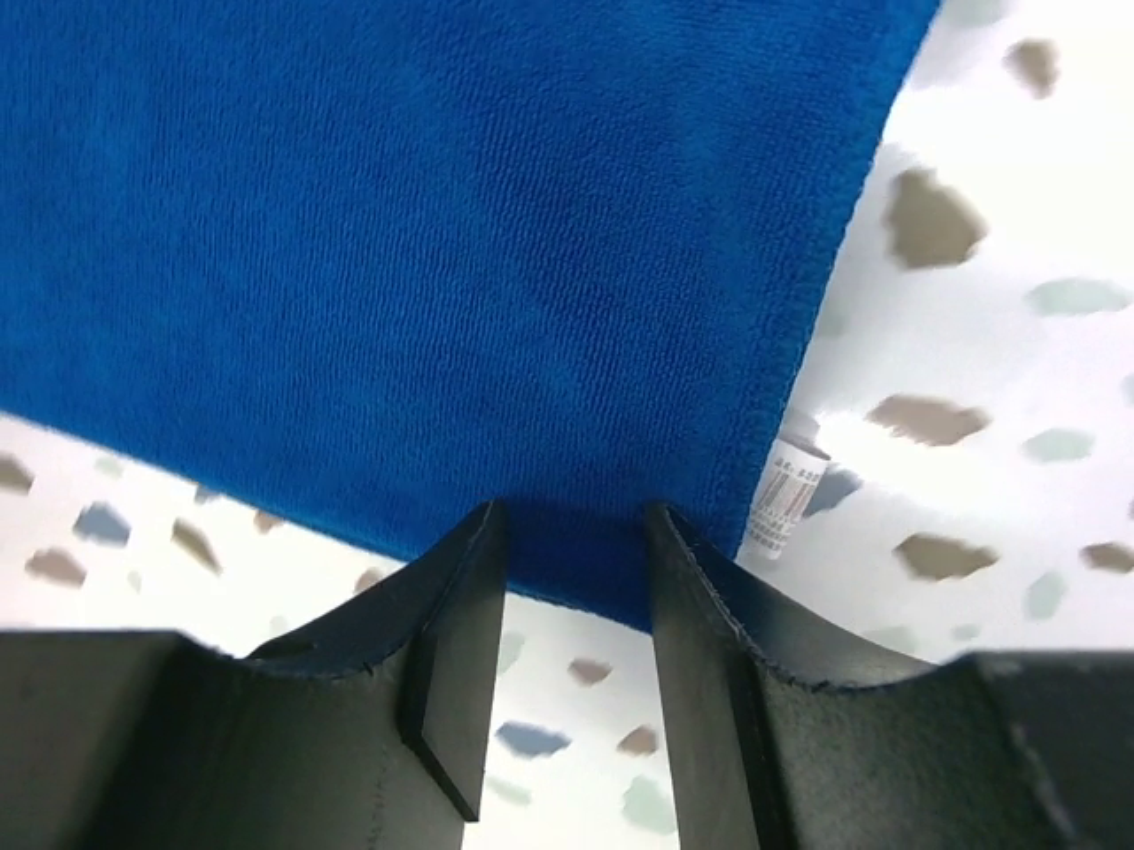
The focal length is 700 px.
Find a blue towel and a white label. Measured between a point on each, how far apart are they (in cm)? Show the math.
Blue towel: pixel (380, 266), depth: about 14.8 cm
White label: pixel (792, 470), depth: about 14.8 cm
Offset in the image plane: about 9.8 cm
Depth offset = 14.8 - 14.8 = 0.0 cm
Distance = sqrt(offset in the image plane^2 + depth offset^2) = sqrt(9.8^2 + 0.0^2) = 9.8 cm
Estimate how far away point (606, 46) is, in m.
0.13
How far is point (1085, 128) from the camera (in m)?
0.12
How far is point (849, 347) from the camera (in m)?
0.14
